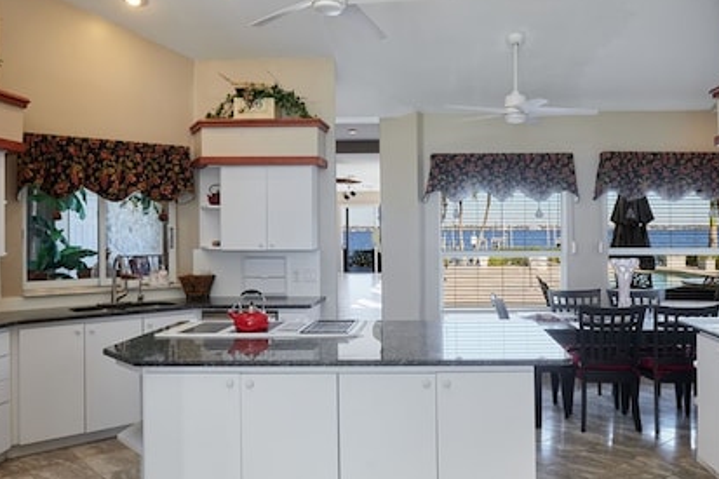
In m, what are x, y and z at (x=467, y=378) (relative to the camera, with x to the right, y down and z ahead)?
(0.49, 0.62, 2.53)

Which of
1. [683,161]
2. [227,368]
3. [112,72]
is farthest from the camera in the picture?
[683,161]

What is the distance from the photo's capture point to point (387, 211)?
639 cm

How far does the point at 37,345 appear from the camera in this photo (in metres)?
4.09

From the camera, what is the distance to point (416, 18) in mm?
4574

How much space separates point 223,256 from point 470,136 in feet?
9.79

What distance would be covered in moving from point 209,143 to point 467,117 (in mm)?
2867

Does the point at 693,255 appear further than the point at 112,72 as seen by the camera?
Yes

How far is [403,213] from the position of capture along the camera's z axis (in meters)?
6.38

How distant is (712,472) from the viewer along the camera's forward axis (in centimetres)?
327

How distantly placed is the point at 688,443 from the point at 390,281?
336cm

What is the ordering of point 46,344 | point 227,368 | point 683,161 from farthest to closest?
point 683,161, point 46,344, point 227,368

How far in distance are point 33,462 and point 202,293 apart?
66.8 inches

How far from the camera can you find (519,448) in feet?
8.22

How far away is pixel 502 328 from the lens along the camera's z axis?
10.1 ft

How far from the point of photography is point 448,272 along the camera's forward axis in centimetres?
661

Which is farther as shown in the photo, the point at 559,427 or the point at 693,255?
the point at 693,255

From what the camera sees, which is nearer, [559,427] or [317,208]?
[559,427]

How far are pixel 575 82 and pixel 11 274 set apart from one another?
5.16 meters

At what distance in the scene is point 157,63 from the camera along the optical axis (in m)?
5.15

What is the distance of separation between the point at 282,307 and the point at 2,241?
197cm

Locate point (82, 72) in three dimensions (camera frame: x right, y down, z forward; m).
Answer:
(-2.21, -1.35, 4.75)

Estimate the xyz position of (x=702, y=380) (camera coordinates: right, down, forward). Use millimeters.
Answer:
(2063, 847, 3290)
